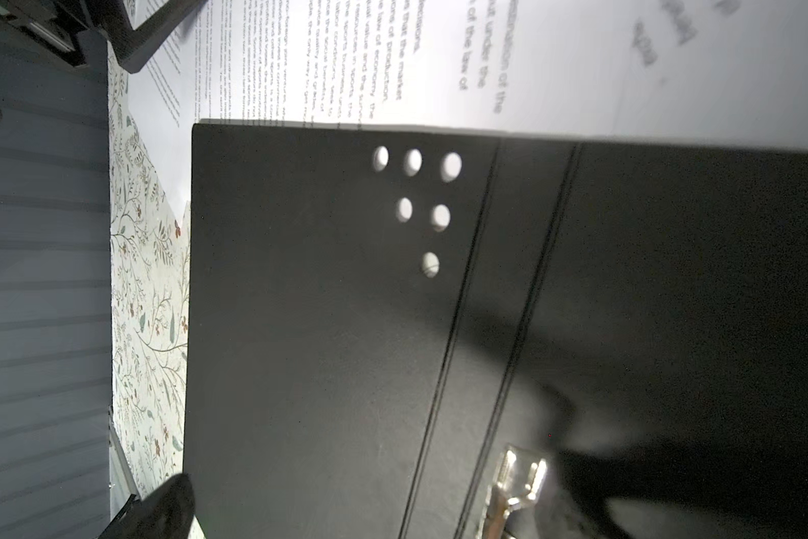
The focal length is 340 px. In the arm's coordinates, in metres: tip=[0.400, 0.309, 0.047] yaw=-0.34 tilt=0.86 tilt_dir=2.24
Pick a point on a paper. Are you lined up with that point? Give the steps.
Paper: pixel (736, 71)
Spot straight below the gripper: (436, 448)
Gap right in the image ≈ 0.069 m
Gap up in the image ≈ 0.091 m
Image right, in the arm's axes = (cos(yaw), sin(yaw)) = (cos(-0.34), sin(-0.34)) = (0.943, -0.333)
Image up, in the arm's axes = (-sin(yaw), cos(yaw)) = (0.333, 0.943)
Move = gap right × image right + gap up × image up = 0.069 × (0.943, -0.333) + 0.091 × (0.333, 0.943) = (0.095, 0.063) m
Goal = tip + move = (0.400, 0.309) + (0.095, 0.063) = (0.495, 0.372) m
Distance to move = √(0.095² + 0.063²) = 0.114 m
Lined up (within 0.02 m)? 0.114 ≥ 0.02, so no
